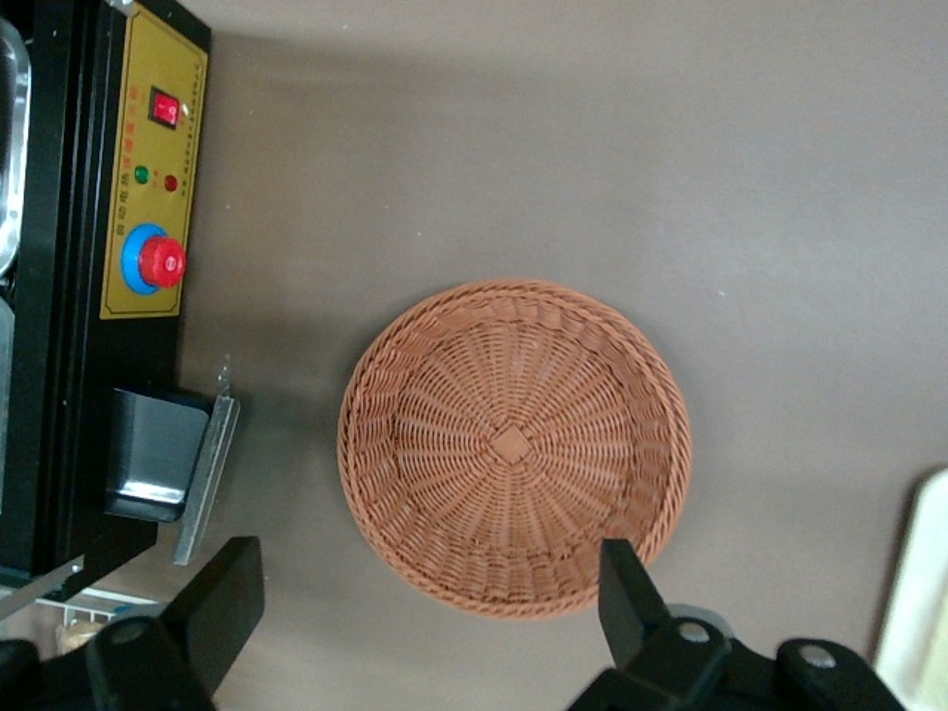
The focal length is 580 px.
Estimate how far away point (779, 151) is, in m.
0.469
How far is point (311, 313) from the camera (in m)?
0.537
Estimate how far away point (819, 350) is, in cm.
48.6
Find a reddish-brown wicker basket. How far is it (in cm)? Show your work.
Location: (514, 436)
Edges: (338, 448), (689, 448)
Size in pixels = 689 - 338 = 351 px
Real size: about 29.1 cm
Depth = focal length * real size / size in pixels = 580 * 29.1 / 351 = 48.1 cm
